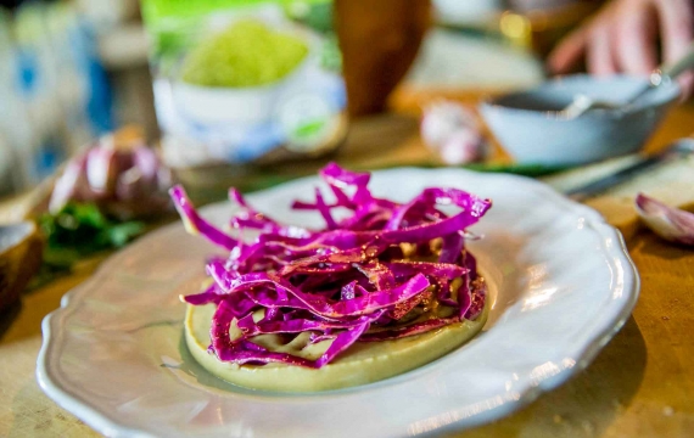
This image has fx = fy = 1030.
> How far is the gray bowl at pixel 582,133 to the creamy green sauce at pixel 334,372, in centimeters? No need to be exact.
25 cm.
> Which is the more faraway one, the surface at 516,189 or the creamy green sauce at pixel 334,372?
The surface at 516,189.
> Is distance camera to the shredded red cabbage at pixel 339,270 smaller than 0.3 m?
No.
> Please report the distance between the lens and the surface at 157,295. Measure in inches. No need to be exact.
21 in.
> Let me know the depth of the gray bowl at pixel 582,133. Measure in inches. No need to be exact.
24 in.
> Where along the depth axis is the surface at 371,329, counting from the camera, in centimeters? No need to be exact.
47 cm.
